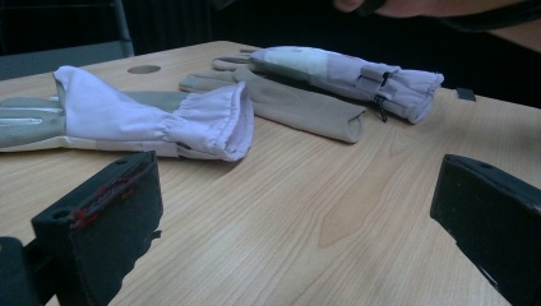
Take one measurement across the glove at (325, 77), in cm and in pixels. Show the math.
Actual span ≈ 22.7 cm
Endpoints: (251, 62), (431, 99)
Span in the image = √((431 - 251)² + (99 - 62)²) = 184 px
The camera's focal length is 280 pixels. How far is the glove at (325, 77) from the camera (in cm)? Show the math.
Distance = focal length × actual span / span in the image = 280 × 22.7 / 184 = 34.5 cm
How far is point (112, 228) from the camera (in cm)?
6.5
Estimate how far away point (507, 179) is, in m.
0.07
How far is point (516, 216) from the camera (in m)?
0.06
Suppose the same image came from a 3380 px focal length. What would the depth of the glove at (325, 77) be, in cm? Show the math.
Distance = focal length × actual span / span in the image = 3380 × 22.7 / 184 = 417.0 cm
